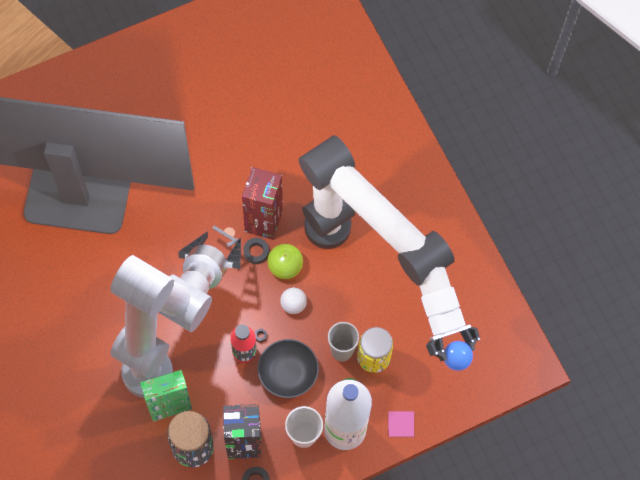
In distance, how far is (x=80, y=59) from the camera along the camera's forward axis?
3.42 meters

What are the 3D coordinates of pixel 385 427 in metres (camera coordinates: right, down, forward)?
(0.138, 0.395, 3.128)

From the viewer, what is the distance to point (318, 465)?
3097 mm

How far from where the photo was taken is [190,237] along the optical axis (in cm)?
327.1

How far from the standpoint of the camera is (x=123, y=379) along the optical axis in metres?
3.12

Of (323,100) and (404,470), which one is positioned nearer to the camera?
(323,100)

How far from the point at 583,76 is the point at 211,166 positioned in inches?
51.79

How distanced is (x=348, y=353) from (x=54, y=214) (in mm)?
729

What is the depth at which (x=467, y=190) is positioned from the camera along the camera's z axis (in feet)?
13.22

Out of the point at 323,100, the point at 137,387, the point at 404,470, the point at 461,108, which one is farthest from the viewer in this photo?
the point at 461,108

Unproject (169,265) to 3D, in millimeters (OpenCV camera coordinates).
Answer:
(-329, 56, 3248)

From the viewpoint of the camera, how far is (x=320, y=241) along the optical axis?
3237 mm

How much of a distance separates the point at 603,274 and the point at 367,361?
1086 millimetres

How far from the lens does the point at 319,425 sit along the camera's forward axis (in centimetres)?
306.2

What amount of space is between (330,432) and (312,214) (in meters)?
0.46

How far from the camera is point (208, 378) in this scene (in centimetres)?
315.9

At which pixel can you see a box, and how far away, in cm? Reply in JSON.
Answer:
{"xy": [242, 431], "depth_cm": 292.4}

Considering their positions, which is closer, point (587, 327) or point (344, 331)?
point (344, 331)
